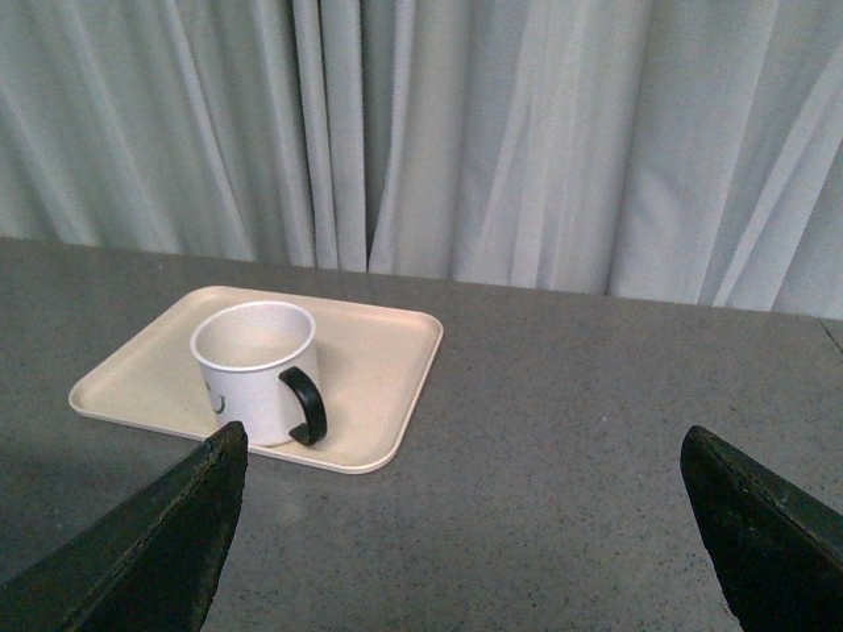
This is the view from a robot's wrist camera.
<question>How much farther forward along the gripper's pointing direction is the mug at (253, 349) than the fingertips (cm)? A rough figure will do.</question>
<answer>30 centimetres</answer>
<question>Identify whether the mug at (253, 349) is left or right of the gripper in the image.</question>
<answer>left</answer>
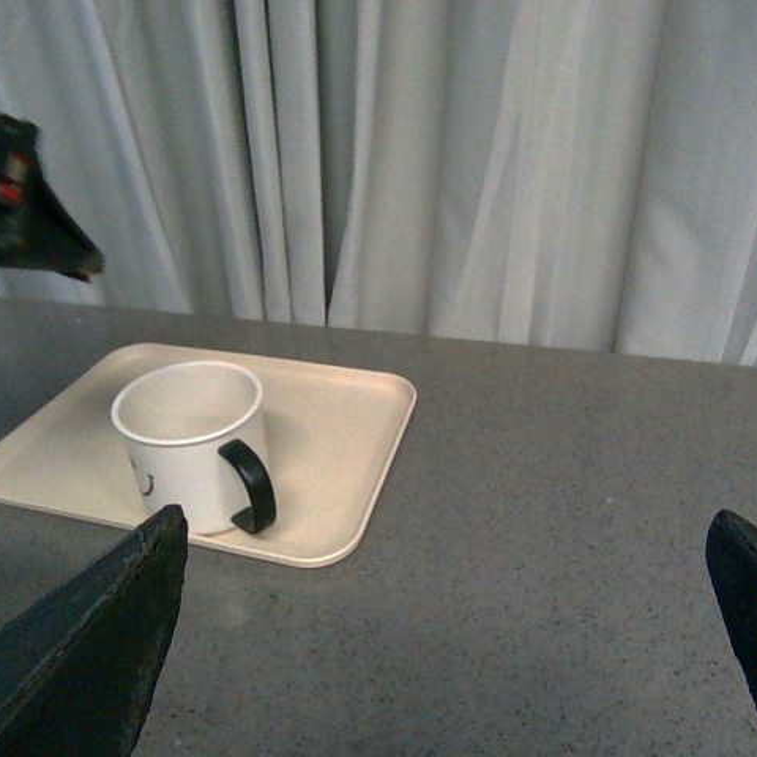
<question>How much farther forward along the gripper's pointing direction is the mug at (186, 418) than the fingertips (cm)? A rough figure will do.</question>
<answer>30 centimetres</answer>
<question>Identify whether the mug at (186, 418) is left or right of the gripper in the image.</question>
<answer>left</answer>
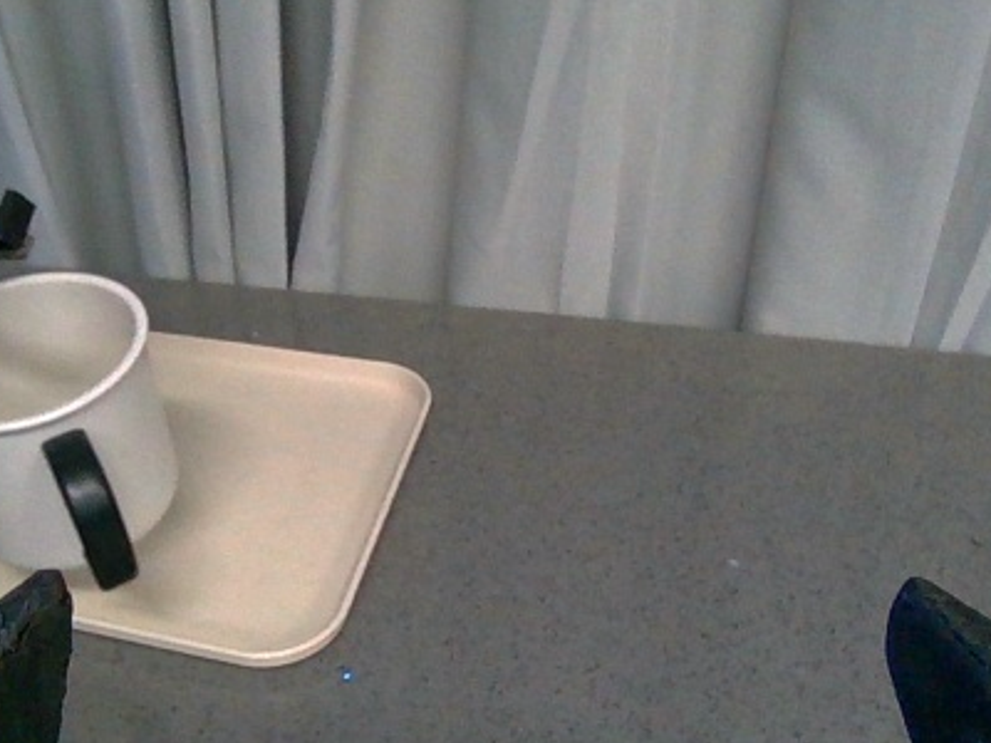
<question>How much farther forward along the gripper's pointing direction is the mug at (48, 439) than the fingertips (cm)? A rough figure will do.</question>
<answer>22 centimetres</answer>
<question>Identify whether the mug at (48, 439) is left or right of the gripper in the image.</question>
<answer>left</answer>
